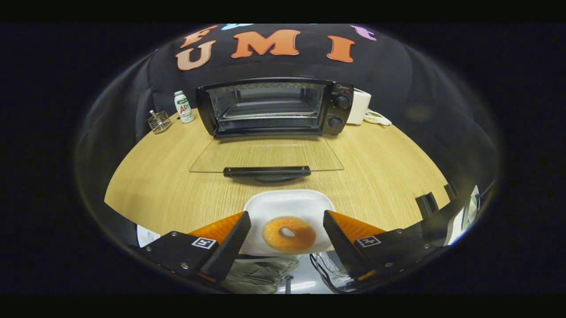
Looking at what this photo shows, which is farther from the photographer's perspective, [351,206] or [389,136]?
[389,136]

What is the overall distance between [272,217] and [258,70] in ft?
2.943

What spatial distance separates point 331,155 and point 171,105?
3.927 feet

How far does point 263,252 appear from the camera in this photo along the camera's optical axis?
0.512 ft

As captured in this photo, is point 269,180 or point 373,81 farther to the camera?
point 373,81

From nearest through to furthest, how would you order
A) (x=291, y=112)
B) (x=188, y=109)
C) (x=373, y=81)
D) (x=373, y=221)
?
(x=373, y=221) → (x=291, y=112) → (x=188, y=109) → (x=373, y=81)

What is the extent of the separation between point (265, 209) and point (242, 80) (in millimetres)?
280

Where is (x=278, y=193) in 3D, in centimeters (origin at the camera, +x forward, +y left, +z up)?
(22.3, 1.3, -5.2)

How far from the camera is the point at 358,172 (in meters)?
0.281

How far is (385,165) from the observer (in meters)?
0.303

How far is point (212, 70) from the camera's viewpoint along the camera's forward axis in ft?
2.071

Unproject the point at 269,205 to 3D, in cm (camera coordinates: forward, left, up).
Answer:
(21.1, 2.7, -7.0)

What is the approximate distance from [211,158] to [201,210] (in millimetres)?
148

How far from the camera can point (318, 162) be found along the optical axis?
0.970 feet

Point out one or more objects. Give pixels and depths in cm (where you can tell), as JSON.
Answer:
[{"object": "little wire basket", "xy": [159, 122]}, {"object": "glass door", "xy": [265, 154]}, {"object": "toaster oven", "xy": [274, 108], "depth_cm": 37.0}, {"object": "white plate", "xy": [287, 201], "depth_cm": 21.6}, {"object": "doughnut", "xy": [289, 234]}, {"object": "wooden table", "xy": [376, 177], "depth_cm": 27.5}]

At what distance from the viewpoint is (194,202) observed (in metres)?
0.211

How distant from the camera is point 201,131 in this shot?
41.1 centimetres

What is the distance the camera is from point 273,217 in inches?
7.79
